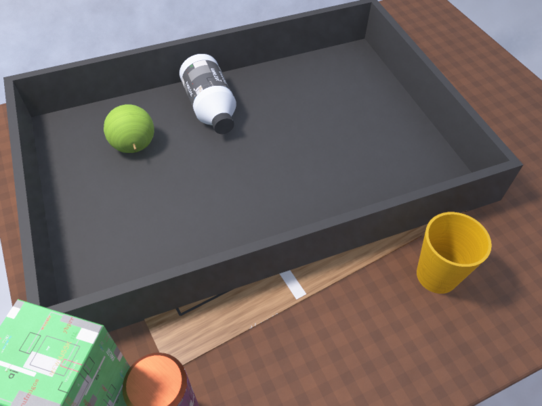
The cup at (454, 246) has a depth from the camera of 0.611 metres.
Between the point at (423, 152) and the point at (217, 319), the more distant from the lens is the point at (423, 152).
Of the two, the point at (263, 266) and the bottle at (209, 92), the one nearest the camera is the point at (263, 266).
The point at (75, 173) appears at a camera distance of 0.714 metres.
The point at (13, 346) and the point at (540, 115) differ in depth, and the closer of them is the point at (13, 346).
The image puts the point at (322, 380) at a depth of 0.549 metres.
